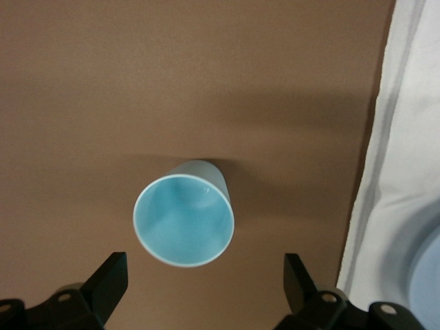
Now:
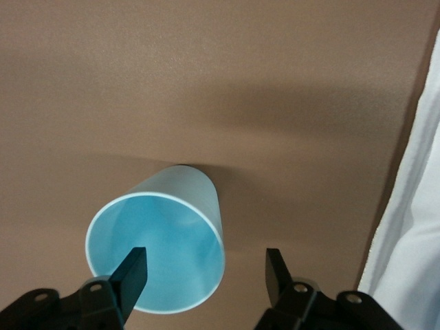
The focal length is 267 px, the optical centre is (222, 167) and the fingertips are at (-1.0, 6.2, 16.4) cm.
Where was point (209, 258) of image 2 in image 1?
[222, 226]
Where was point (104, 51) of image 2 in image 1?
[133, 75]
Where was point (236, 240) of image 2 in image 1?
[242, 218]
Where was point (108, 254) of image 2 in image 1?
[148, 227]
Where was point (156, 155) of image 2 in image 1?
[176, 153]
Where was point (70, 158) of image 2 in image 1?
[108, 159]
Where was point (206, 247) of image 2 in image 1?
[220, 219]
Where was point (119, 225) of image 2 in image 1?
[153, 205]
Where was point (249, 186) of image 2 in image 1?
[250, 174]
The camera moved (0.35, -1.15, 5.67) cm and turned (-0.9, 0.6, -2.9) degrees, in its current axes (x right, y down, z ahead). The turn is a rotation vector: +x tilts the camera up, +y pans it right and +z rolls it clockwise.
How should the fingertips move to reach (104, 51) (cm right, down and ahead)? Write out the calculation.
Match in image 1: (133, 75)
Lens distortion: small
Without the rotation = (133, 75) rotated by (0.9, -0.6, 2.9) degrees = (134, 65)
Parallax in x = 134 - 104 = 30 px
Pixels from centre = 134 - 222 = -88 px
Depth = (focal length * move right - pixels from centre * move ahead) / parallax = (267 * 0.35 - (-88) * 5.67) / 30 = (93.45 - (-498.96)) / 30 = 592.41 / 30 = 19.7 cm
Right of the camera = (x - centre x) * depth / focal length = (104 - 222) * 19.7 / 267 = -8.7 cm
Down from the camera = (y - centre y) * depth / focal length = (51 - 167) * 19.7 / 267 = -8.6 cm
Offset = (right, down, depth) - fingertips = (-8.7, -8.6, 19.7) - (-1.0, 6.2, 16.4) = (-7.7, -14.8, 3.3) cm
Would closing now pinch that exact spot? no
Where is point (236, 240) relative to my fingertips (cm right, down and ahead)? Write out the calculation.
Match in image 1: (242, 218)
Lens distortion: small
Without the rotation = (242, 218) rotated by (0.9, -0.6, 2.9) degrees = (237, 215)
Parallax in y = 215 - 240 = -25 px
Pixels from centre = 215 - 167 = 48 px
Depth = (focal length * move down - pixels from centre * move ahead) / parallax = (267 * (-1.15) - 48 * 5.67) / (-25) = (-307.05 - 272.16) / (-25) = -579.21 / (-25) = 23.2 cm
Right of the camera = (x - centre x) * depth / focal length = (236 - 222) * 23.2 / 267 = 1.2 cm
Down from the camera = (y - centre y) * depth / focal length = (240 - 167) * 23.2 / 267 = 6.3 cm
Offset = (right, down, depth) - fingertips = (1.2, 6.3, 23.2) - (-1.0, 6.2, 16.4) = (2.2, 0.1, 6.8) cm
Would closing now pinch that exact spot? no
